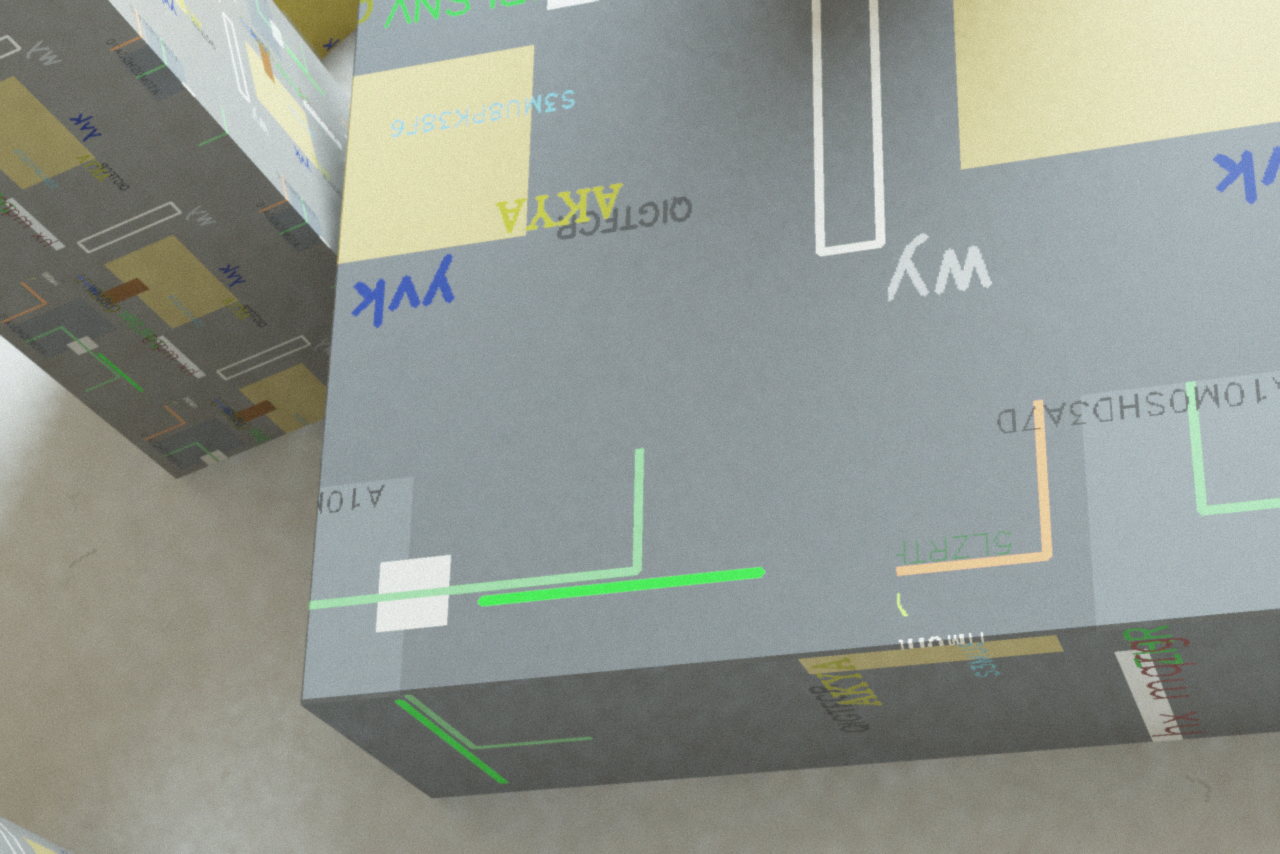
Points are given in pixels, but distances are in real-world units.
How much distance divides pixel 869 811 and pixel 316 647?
11.4cm

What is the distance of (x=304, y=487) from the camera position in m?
0.545

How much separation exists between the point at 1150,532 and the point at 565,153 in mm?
146

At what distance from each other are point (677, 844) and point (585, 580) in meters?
0.073

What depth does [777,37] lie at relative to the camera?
0.474 meters

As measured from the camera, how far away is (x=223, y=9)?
48.6 centimetres

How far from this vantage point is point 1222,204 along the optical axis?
16.84 inches

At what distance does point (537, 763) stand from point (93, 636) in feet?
0.419

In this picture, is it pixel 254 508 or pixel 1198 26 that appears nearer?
pixel 1198 26

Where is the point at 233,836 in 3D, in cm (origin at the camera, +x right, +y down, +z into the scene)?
(-8.8, 8.9, 51.3)

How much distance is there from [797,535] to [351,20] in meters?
0.229

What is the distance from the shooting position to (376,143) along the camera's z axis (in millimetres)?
495

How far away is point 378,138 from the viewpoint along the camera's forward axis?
1.627 ft

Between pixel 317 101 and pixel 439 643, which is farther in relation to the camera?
pixel 317 101

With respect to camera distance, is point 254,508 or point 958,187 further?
point 254,508

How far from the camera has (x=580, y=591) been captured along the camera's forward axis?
436 millimetres

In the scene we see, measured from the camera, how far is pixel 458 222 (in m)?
0.480

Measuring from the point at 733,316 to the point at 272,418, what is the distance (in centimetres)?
14.0

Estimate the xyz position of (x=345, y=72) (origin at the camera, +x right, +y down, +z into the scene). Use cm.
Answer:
(-7.4, -8.9, 59.3)

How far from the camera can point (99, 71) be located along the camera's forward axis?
0.431 m

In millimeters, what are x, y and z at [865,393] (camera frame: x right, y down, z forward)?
(41, -6, 435)

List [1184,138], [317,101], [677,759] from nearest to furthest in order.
[1184,138] → [677,759] → [317,101]

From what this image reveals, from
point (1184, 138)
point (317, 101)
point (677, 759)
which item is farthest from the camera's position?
point (317, 101)
